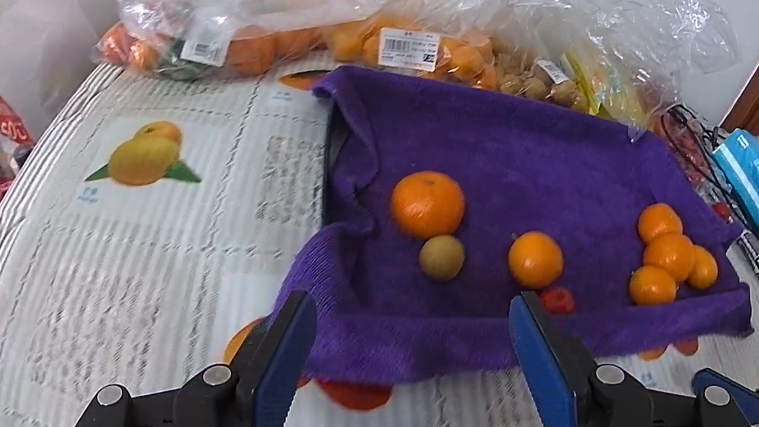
As the crow flies, the large round orange at 428,202 to the purple towel at 531,165 is 13.6 cm.
From the camera's viewpoint, the farther of the small yellow fruit at 442,254 and the purple towel is the purple towel.
The camera is separated from the large round orange at 428,202 by 21.4 cm.
The span of the large round orange at 428,202 from edge to edge is 4.3 cm.
The real width of the small yellow fruit at 442,254 is roughly 2.4 cm.
